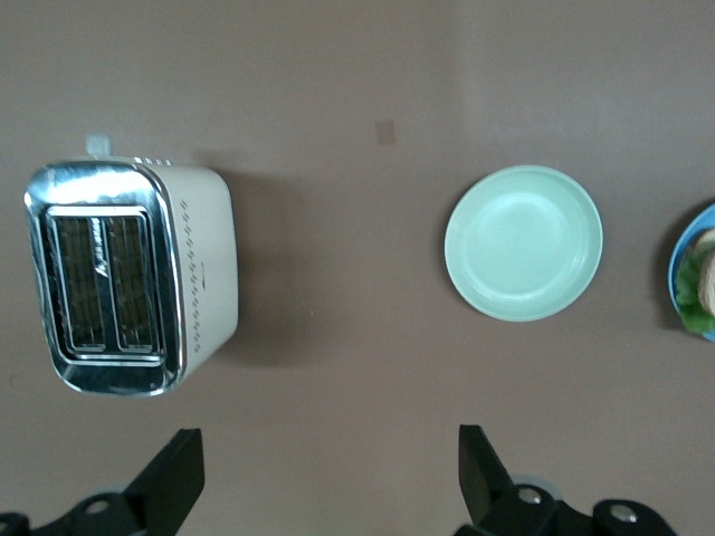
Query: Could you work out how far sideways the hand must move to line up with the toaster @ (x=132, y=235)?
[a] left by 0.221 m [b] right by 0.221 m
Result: a
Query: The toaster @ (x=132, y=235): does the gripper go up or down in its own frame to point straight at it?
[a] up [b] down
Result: a
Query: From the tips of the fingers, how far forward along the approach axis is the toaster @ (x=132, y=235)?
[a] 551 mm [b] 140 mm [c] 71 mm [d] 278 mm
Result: d
